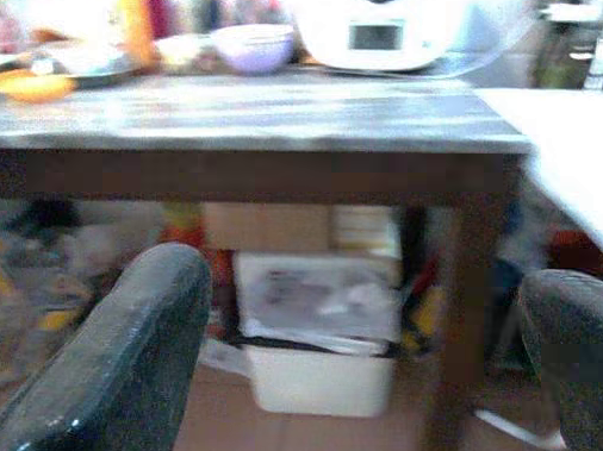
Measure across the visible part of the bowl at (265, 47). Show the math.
Actual size ≈ 13.5 cm
Edge pixels: (218, 51), (292, 46)
Apparent size = √((292 − 218)² + (51 − 46)²) = 74 px
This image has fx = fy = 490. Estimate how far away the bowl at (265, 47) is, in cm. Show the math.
Depth = focal length × actual size / apparent size = 490 × 13.5 / 74 = 89.4 cm
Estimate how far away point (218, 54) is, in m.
0.912
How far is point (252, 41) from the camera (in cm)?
86.3
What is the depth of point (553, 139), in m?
0.535
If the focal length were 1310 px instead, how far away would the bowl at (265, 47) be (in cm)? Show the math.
Depth = focal length × actual size / apparent size = 1310 × 13.5 / 74 = 239.0 cm
